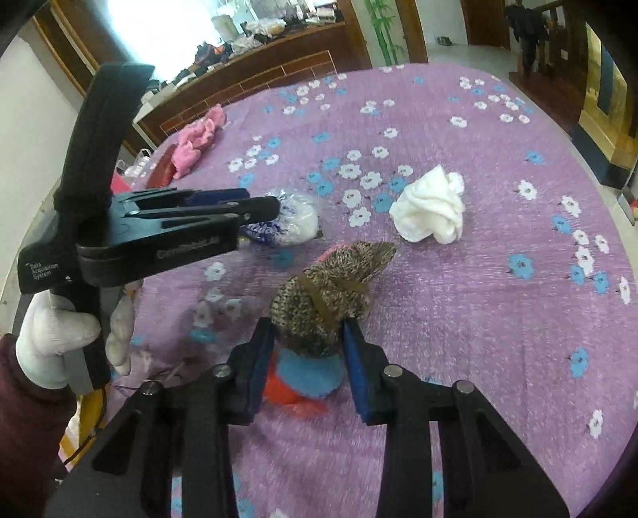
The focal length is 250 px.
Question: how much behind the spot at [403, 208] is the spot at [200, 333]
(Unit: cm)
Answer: 3.9 centimeters

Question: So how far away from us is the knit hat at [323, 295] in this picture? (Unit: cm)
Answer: 12.3 centimeters

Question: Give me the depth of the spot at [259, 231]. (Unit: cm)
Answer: 16.6 centimeters

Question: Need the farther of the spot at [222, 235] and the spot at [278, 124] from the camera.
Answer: the spot at [278, 124]

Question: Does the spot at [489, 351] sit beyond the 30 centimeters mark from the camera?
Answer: no

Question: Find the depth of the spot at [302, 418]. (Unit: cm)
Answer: 13.6 centimeters

